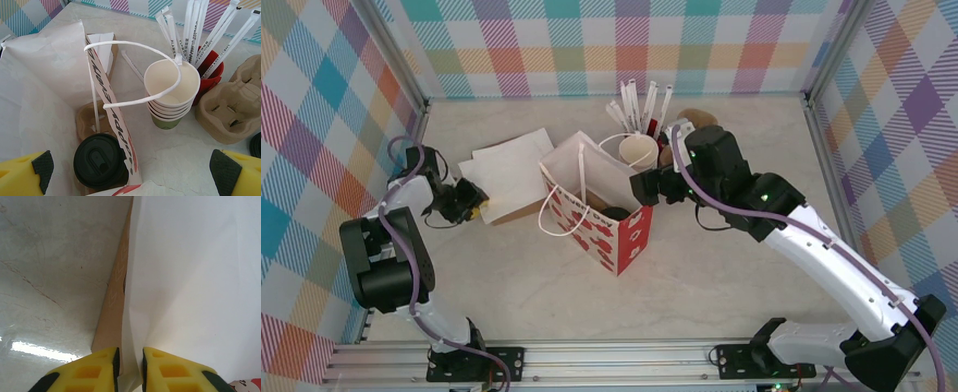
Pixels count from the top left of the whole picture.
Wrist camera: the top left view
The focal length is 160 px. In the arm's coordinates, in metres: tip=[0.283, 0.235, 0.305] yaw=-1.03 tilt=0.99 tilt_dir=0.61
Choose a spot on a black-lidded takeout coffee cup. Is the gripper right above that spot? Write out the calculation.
Black-lidded takeout coffee cup: at (100, 163)
Spot straight below the gripper: (146, 181)
Offset right in the image: about -0.069 m
Offset up in the image: about 0.023 m
Image right, in the arm's axes = (cos(yaw), sin(yaw)) = (cos(-1.03), sin(-1.03)) = (0.515, -0.857)
Image up, in the arm's axes = (-sin(yaw), cos(yaw)) = (0.857, 0.515)
Move = offset right * image right + offset up * image up = -0.069 * (0.515, -0.857) + 0.023 * (0.857, 0.515) = (-0.016, 0.071) m
Target = tip + move = (0.283, 0.235) + (-0.016, 0.071) = (0.267, 0.306) m
Length of the move = sqrt((-0.016)^2 + 0.071^2) = 0.073 m
Lined up (within 0.02 m)? 0.073 >= 0.02, so no
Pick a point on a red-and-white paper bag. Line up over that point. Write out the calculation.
Red-and-white paper bag: at (41, 93)
Spot straight below the gripper: (146, 181)
Offset right in the image: about -0.169 m
Offset up in the image: about 0.129 m
Image right, in the arm's axes = (cos(yaw), sin(yaw)) = (cos(-1.03), sin(-1.03)) = (0.515, -0.857)
Image up, in the arm's axes = (-sin(yaw), cos(yaw)) = (0.857, 0.515)
Move = offset right * image right + offset up * image up = -0.169 * (0.515, -0.857) + 0.129 * (0.857, 0.515) = (0.024, 0.211) m
Target = tip + move = (0.283, 0.235) + (0.024, 0.211) = (0.307, 0.446) m
Length of the move = sqrt(0.024^2 + 0.211^2) = 0.212 m
Lined up to begin with (within 0.02 m)? 0.212 >= 0.02, so no
